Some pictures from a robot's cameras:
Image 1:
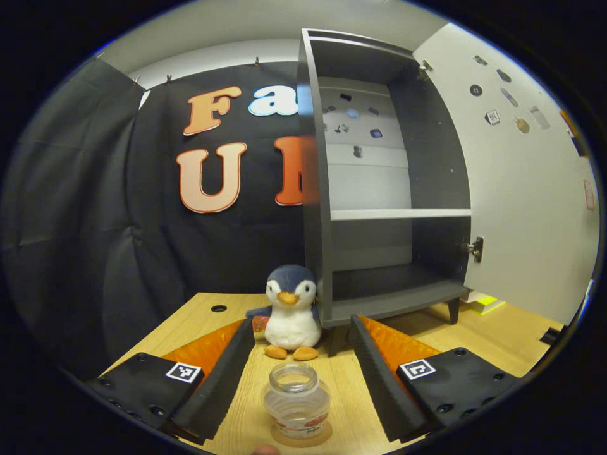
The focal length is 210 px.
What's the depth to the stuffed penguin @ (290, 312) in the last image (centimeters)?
~38.8 cm
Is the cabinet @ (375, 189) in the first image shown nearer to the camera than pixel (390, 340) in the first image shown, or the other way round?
pixel (390, 340) in the first image shown
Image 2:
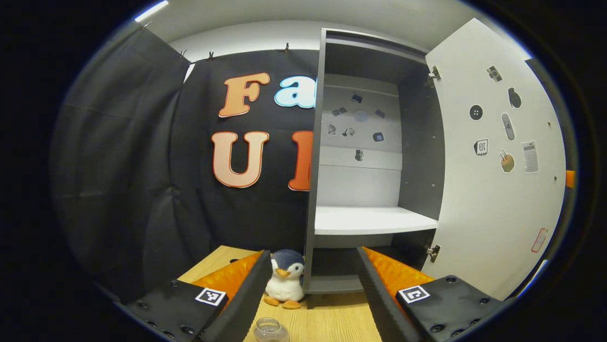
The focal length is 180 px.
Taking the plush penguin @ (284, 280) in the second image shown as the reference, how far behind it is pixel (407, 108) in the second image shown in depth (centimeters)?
~16.0 cm
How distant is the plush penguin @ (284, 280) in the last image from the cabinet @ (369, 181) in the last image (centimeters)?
~49.5 cm
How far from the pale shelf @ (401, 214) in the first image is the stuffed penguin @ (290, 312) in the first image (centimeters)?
~30.6 cm
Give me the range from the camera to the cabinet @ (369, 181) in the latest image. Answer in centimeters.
~64.2 cm
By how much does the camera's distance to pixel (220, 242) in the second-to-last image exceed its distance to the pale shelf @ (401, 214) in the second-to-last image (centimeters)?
~42.8 cm
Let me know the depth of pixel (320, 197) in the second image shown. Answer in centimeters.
~65.0 cm
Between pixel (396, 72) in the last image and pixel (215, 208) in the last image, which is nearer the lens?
pixel (396, 72) in the last image
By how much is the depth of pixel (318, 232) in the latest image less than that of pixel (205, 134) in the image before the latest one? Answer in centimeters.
35.8 cm
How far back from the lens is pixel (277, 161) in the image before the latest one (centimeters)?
~73.7 cm
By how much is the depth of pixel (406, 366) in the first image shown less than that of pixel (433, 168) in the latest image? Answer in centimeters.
35.9 cm
